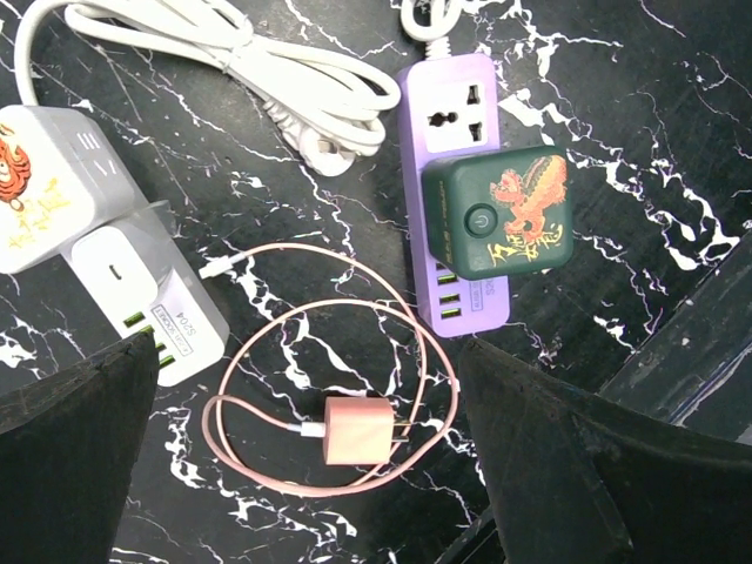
Question: For the shortest reach from an image edge to the dark green adapter @ x=498, y=216, should the arm enter from the right or left edge?
Answer: Right.

Question: From the camera's perspective, should a hand pushing the dark green adapter @ x=498, y=216 sideways away from the gripper start on its left or right side?
Answer: Left.

